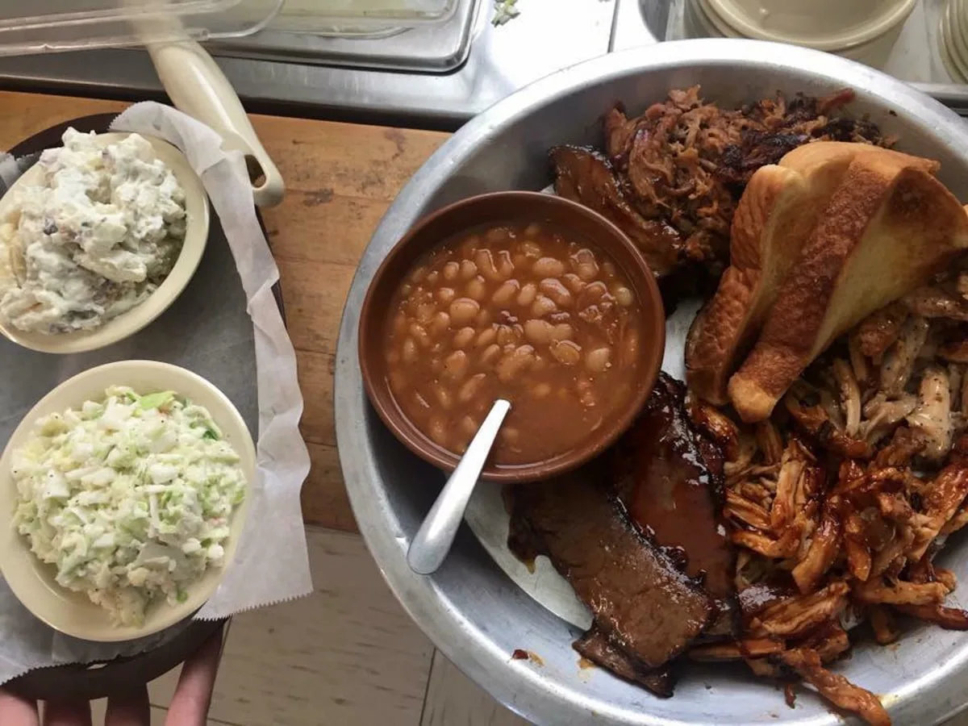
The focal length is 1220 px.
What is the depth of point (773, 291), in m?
0.51
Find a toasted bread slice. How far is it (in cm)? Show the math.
Pixel: (765, 256)
Endpoints: (691, 389), (828, 141)
Size in pixels = sqrt((828 - 691)^2 + (389 - 141)^2) = 283 px
Physical size: about 11.6 cm
Distance = focal length * physical size / size in pixels = 1220 * 11.6 / 283 = 50.0 cm
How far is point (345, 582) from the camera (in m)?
0.65
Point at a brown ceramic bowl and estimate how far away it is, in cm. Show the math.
Pixel: (498, 214)
Endpoints: (359, 343), (658, 290)
Size in pixels = sqrt((658 - 359)^2 + (343 - 290)^2) = 304 px
Physical size: about 12.5 cm
Distance = focal length * physical size / size in pixels = 1220 * 12.5 / 304 = 50.2 cm
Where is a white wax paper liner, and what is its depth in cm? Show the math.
Pixel: (277, 381)
Endpoints: (204, 125), (289, 597)
Size in pixels = sqrt((289 - 204)^2 + (597 - 125)^2) = 480 px
Physical size: about 21.3 cm
Distance = focal length * physical size / size in pixels = 1220 * 21.3 / 480 = 54.1 cm
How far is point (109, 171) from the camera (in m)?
0.56
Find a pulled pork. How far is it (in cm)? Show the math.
Pixel: (693, 168)
Endpoints: (560, 194), (867, 121)
Size in pixels = sqrt((867 - 560)^2 + (194 - 121)^2) = 316 px
Physical size: about 13.9 cm
Distance = focal length * physical size / size in pixels = 1220 * 13.9 / 316 = 53.7 cm
